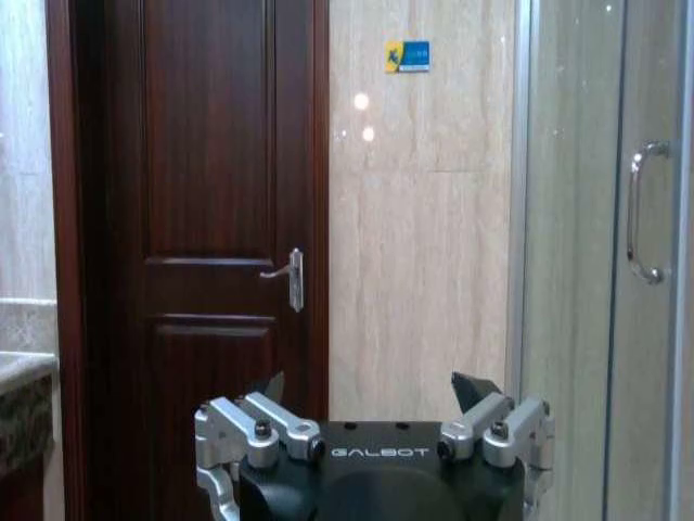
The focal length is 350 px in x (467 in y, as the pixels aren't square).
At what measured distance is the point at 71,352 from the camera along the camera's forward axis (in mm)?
1038

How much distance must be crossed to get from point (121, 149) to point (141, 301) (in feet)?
1.210

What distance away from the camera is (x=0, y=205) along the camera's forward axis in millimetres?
1051

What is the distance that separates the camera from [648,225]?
0.522 m

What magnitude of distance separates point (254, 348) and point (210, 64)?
2.235 ft

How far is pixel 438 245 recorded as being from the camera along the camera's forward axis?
0.971 metres

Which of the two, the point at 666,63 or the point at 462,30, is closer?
the point at 666,63

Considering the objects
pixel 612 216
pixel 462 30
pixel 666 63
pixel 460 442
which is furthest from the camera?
pixel 462 30

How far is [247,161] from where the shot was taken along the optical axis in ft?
3.597

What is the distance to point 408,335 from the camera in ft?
3.229

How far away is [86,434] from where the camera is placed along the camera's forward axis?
106.8 cm

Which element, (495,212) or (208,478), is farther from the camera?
(495,212)

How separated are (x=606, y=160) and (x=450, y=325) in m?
0.485

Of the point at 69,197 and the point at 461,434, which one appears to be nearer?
the point at 461,434

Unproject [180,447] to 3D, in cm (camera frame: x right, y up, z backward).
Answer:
(-55.7, -44.7, -114.8)

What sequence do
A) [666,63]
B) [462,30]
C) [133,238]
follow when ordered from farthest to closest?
[133,238] > [462,30] > [666,63]

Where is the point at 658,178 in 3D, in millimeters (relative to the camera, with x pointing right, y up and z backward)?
(452, 96, -513)

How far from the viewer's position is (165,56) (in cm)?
110.2

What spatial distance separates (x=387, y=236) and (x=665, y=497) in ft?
2.186

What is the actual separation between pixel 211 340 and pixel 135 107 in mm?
604

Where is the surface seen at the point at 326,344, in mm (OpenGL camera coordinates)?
(-66, -165, -987)

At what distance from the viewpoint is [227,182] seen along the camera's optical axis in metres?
1.103

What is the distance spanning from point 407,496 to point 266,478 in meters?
0.046
